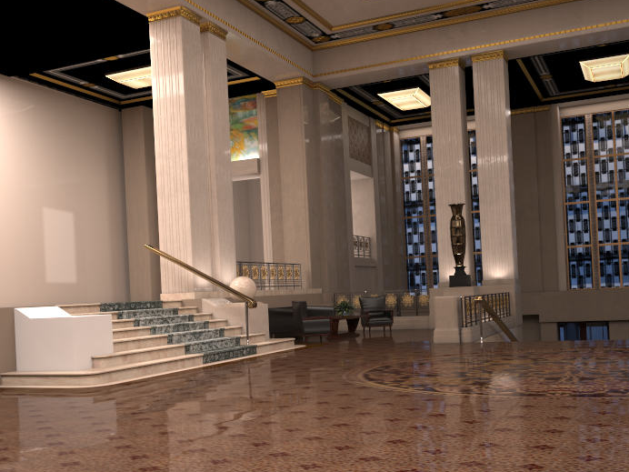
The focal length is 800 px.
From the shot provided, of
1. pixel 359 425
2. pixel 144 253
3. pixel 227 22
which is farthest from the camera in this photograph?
pixel 144 253

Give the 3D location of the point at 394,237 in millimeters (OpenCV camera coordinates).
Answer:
(2641, 78, 26808)

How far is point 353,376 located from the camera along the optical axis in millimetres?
9155

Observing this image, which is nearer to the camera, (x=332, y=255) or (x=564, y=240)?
(x=332, y=255)

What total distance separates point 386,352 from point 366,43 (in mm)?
10192

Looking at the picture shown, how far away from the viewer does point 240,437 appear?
210 inches

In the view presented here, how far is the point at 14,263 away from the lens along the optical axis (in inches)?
712

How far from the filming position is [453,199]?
764 inches

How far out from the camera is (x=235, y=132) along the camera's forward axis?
856 inches

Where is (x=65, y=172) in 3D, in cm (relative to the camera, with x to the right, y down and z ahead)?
(-631, -162, 2009)

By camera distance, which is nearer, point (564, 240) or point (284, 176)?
point (284, 176)

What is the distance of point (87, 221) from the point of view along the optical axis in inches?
816

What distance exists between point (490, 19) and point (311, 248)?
22.1 ft

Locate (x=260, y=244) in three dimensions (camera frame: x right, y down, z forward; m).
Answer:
(-1.99, 0.31, 29.43)

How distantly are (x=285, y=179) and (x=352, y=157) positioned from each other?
391 centimetres

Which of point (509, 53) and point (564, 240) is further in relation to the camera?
point (564, 240)

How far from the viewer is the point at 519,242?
83.2 feet

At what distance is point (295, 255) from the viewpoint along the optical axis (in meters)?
20.1

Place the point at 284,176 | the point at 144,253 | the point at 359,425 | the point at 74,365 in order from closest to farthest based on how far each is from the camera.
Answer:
the point at 359,425 < the point at 74,365 < the point at 284,176 < the point at 144,253

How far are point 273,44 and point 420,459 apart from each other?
1519 cm

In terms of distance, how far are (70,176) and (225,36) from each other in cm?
630

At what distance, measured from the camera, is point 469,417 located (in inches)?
230

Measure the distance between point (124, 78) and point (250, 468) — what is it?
53.6ft
